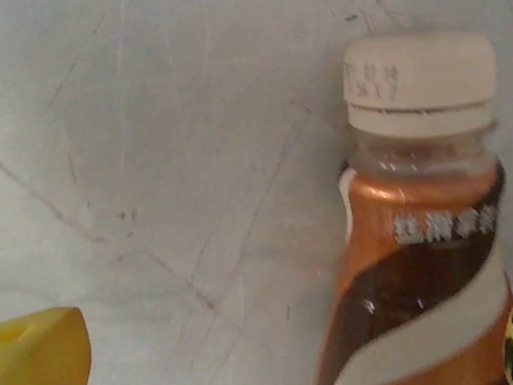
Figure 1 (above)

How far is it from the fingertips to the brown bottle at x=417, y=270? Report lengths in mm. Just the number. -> 31
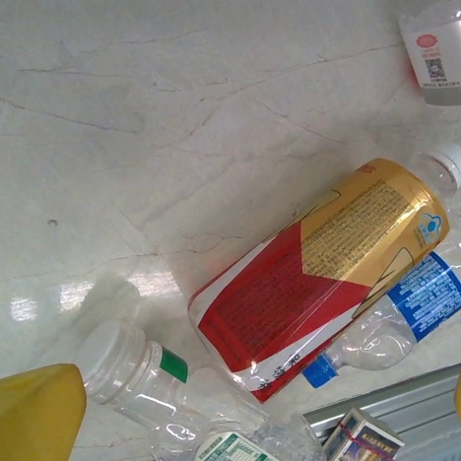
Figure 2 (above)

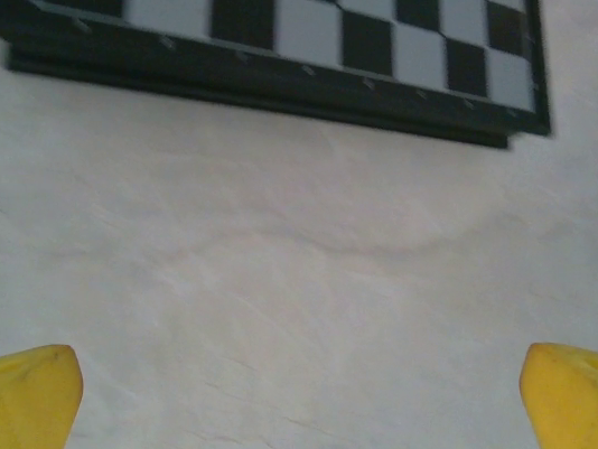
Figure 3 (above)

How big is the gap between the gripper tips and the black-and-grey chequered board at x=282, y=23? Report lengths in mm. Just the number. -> 210
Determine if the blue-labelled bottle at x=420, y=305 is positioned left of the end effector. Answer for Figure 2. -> no
